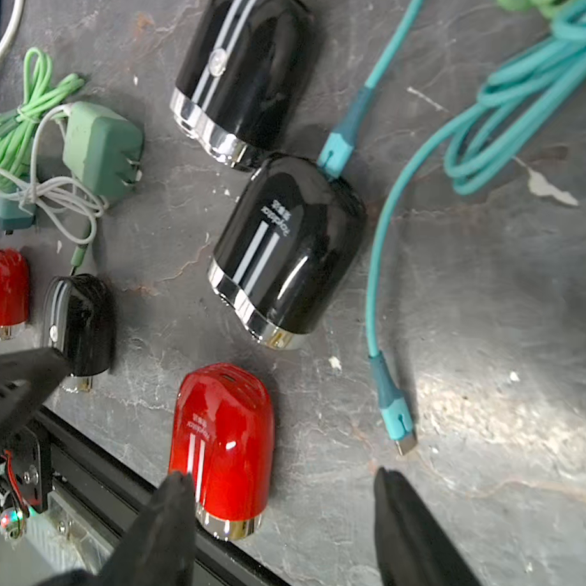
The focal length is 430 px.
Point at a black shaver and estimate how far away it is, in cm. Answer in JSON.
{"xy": [252, 52], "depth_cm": 16.7}
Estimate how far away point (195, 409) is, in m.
0.205
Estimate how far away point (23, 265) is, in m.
0.367
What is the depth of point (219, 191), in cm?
22.7
